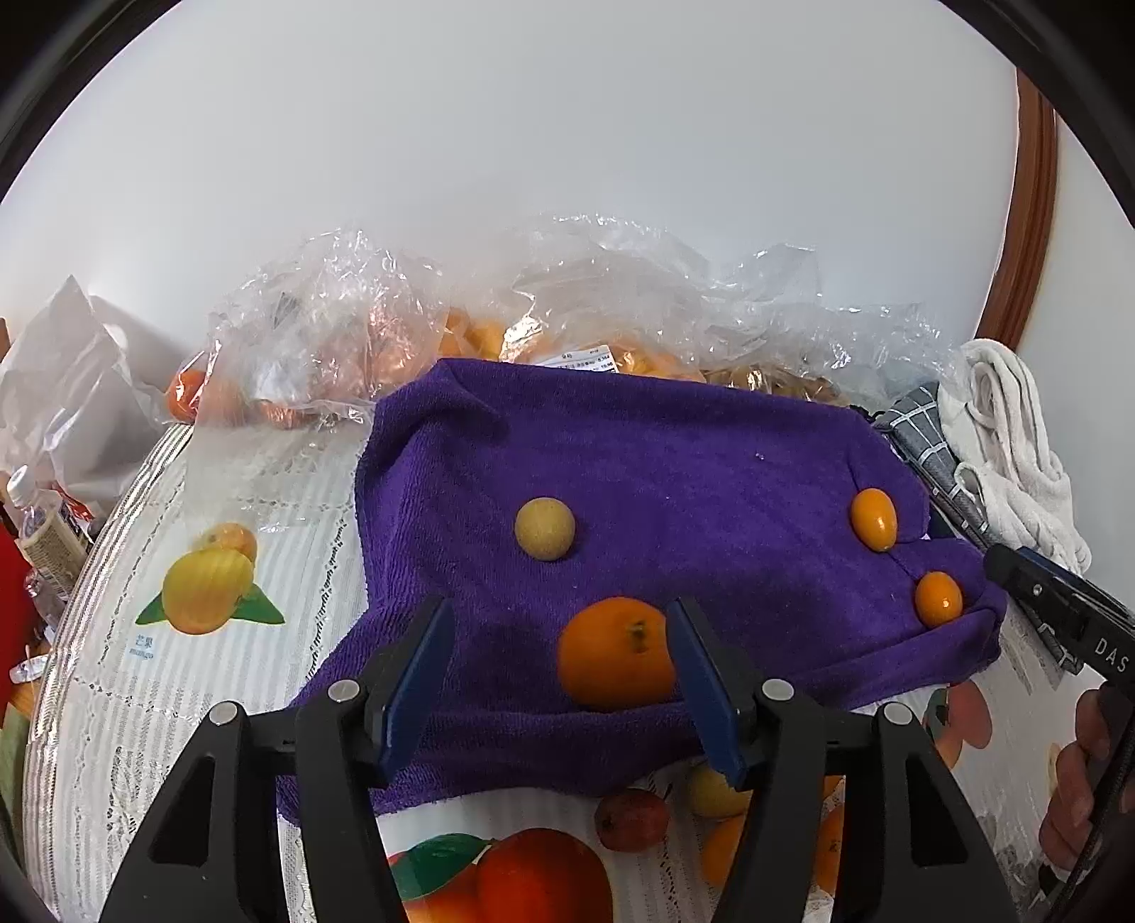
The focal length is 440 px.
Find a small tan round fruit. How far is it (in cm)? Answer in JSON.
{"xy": [545, 524], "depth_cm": 17.9}
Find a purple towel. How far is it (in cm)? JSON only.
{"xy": [715, 495], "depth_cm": 24.3}
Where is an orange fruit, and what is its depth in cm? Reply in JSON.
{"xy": [612, 658], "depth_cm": 12.4}
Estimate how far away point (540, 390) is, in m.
0.260
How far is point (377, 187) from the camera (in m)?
0.265
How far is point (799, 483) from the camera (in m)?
0.265
